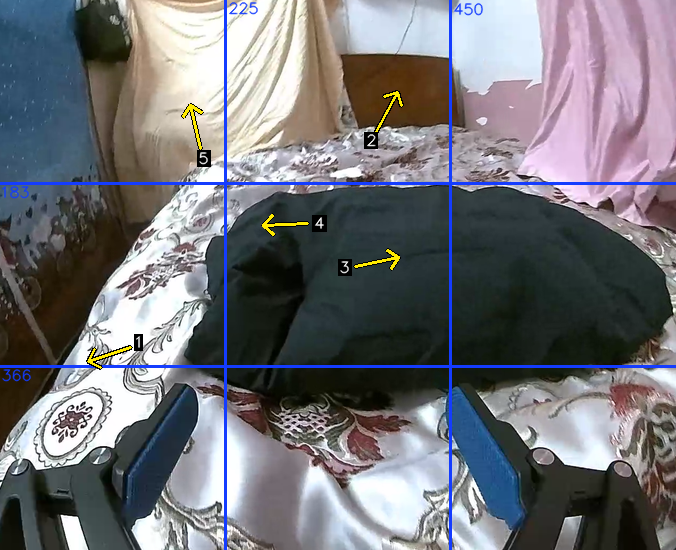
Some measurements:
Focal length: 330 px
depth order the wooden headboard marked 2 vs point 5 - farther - the wooden headboard marked 2
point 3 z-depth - 249mm
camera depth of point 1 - 224mm
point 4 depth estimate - 297mm
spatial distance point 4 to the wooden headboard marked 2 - 1817mm
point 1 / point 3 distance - 287mm
